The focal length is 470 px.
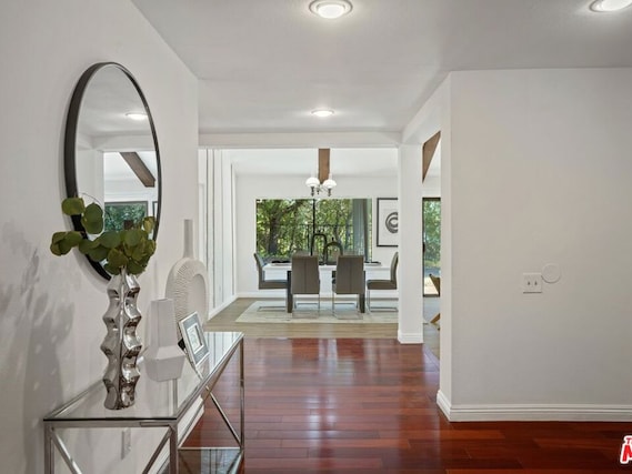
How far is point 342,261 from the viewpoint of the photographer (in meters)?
6.81

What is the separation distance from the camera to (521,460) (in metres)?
2.48

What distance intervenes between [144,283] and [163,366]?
70 cm

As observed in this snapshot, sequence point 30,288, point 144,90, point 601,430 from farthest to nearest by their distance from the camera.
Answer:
point 601,430, point 144,90, point 30,288

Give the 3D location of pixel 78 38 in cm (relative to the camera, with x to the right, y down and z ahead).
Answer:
(-83, -69, 164)

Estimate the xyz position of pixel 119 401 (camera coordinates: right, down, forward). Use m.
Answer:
(-0.60, 0.50, 1.44)

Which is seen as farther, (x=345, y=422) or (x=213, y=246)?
(x=213, y=246)

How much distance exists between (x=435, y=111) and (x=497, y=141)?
2.32ft

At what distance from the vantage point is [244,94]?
3.55 meters

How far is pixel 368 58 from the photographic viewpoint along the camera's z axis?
9.14 ft

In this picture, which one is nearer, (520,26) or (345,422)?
(520,26)

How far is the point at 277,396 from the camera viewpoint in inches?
137

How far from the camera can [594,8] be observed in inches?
84.8

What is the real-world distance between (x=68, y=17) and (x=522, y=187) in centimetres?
261

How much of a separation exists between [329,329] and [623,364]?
3.50m

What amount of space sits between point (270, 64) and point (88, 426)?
2.27 meters

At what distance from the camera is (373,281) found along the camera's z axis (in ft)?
24.0

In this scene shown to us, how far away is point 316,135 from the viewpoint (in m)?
4.92

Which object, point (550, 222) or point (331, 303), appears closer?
point (550, 222)

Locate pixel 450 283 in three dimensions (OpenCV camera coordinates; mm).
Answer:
(879, 305, 3055)

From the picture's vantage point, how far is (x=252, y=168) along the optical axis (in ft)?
28.5

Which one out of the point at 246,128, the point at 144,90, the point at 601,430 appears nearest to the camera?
the point at 144,90

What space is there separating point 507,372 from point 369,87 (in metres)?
2.17
